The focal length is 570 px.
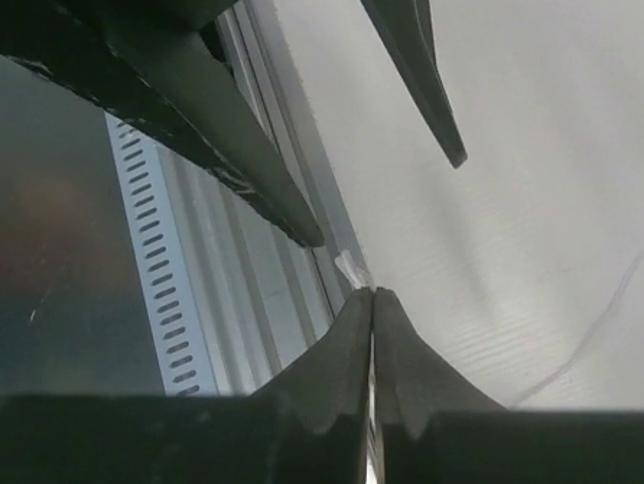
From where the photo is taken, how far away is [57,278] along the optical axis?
0.462 meters

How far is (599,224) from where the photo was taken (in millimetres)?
348

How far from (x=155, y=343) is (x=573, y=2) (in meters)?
0.394

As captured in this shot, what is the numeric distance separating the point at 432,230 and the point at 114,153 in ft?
0.893

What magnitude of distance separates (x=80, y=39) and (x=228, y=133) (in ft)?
0.123

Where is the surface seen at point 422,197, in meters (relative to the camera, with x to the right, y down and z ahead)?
(0.071, -0.031, 0.390)

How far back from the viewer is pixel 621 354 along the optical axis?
324 mm

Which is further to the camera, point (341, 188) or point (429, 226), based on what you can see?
point (341, 188)

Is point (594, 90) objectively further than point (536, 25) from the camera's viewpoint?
No

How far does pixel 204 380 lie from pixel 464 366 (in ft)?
0.592

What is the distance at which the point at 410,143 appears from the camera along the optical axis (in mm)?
404

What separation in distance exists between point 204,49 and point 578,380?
0.965 feet

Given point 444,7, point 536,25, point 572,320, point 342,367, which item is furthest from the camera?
point 444,7

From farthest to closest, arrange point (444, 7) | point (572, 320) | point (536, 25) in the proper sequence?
point (444, 7)
point (536, 25)
point (572, 320)

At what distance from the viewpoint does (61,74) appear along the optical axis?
13.0 centimetres

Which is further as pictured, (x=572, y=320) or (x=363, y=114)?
(x=363, y=114)

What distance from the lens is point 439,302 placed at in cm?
36.7

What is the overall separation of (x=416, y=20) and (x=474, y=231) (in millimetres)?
244

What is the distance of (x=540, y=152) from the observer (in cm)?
37.3

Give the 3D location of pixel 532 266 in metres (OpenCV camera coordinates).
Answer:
(0.136, 0.016, 0.354)

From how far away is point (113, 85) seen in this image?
0.134 metres

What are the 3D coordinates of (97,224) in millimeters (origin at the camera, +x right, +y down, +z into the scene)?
(-177, -14, 465)

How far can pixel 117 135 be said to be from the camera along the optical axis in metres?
0.485
